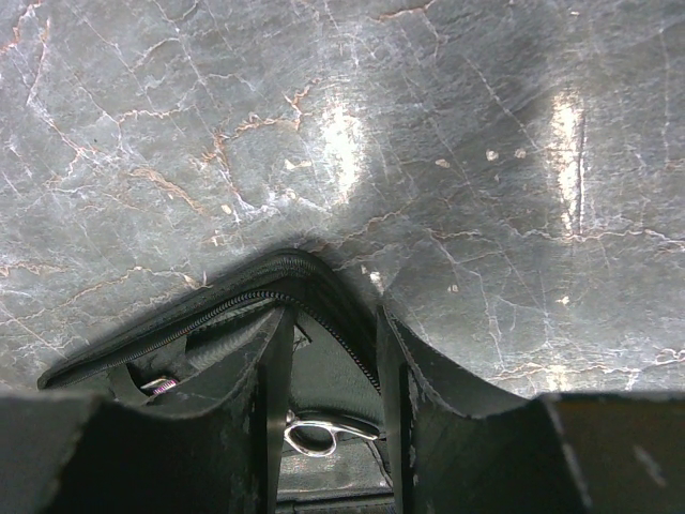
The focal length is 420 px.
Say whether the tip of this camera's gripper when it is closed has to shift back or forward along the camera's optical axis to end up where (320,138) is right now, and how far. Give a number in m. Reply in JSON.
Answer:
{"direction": "back", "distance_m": 0.023}

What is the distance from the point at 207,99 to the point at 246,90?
15 mm

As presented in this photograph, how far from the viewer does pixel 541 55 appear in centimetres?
9.9

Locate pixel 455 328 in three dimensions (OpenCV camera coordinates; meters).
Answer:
(0.040, 0.024, 0.145)

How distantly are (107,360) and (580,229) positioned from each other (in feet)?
0.68

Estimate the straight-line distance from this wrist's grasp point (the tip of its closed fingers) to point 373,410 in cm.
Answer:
4.6

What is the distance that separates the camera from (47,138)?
15.9cm

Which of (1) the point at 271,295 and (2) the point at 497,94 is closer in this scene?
(2) the point at 497,94

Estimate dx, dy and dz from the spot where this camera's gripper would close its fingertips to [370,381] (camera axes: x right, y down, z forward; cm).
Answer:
(1.3, 2.5, 0.7)

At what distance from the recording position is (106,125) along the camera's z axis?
14.7 cm

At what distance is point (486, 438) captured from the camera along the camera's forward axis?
0.05 m

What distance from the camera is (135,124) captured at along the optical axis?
143 mm

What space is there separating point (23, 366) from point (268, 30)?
10.24 inches

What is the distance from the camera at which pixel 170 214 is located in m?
0.16

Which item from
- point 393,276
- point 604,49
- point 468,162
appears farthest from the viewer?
point 393,276

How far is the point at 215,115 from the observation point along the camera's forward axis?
0.434 ft

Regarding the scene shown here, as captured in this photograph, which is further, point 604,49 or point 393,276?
point 393,276

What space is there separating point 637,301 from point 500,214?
0.05m

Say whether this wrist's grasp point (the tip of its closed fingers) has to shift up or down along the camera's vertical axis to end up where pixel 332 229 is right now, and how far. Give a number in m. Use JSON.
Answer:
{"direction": "up", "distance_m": 0.030}

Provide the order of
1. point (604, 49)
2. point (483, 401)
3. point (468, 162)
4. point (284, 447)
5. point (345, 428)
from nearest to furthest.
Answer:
point (483, 401), point (604, 49), point (468, 162), point (345, 428), point (284, 447)

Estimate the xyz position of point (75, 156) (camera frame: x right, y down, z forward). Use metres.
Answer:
(-0.101, -0.039, 0.159)

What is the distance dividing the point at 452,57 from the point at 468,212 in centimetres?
4.3

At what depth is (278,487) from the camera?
0.21 meters

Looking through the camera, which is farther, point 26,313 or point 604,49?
point 26,313

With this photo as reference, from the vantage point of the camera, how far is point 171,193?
0.15 m

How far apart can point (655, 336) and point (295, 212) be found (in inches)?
4.63

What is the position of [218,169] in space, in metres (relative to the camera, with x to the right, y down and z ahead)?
(-0.041, -0.030, 0.142)
